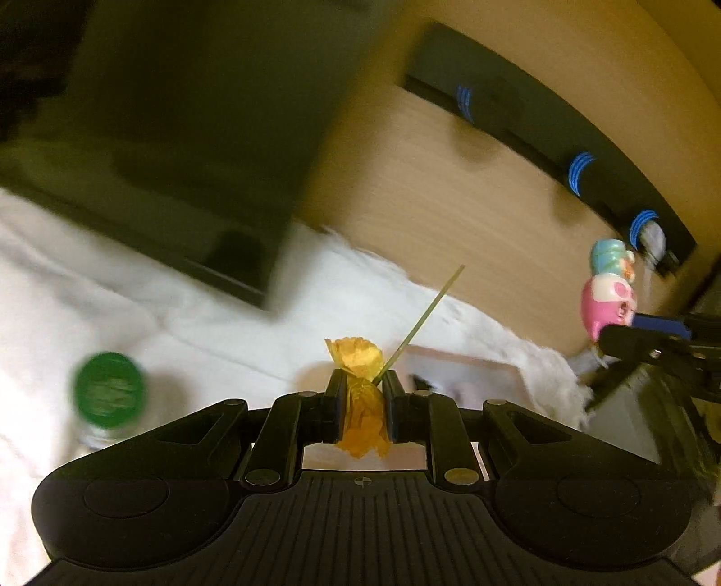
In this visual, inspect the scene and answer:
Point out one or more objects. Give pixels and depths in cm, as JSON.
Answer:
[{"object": "pink box", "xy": [468, 374], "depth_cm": 41.2}, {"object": "yellow flower", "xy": [360, 374], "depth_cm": 14.3}, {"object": "white cloth", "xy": [134, 297], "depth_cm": 29.4}]

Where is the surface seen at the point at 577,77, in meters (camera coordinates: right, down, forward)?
(0.227, -0.229, 0.251)

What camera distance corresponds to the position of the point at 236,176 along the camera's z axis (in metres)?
0.236

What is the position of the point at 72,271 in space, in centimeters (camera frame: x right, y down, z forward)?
(-30.8, -2.4, 26.2)

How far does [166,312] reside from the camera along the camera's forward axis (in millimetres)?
315

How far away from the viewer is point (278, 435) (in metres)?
0.076

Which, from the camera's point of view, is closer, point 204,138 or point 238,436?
point 238,436

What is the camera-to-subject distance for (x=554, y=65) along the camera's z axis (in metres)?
0.250

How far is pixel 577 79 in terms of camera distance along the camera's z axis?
252 mm

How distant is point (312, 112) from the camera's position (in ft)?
0.686

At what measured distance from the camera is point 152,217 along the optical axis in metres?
0.258

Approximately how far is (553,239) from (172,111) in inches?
16.89

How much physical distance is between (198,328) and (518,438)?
33.3 cm

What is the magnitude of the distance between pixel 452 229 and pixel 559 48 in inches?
10.03

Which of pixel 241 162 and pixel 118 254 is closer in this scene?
pixel 241 162

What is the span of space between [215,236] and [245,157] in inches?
2.98

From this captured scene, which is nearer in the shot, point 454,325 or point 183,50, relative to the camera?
point 183,50

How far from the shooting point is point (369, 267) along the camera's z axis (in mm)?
392
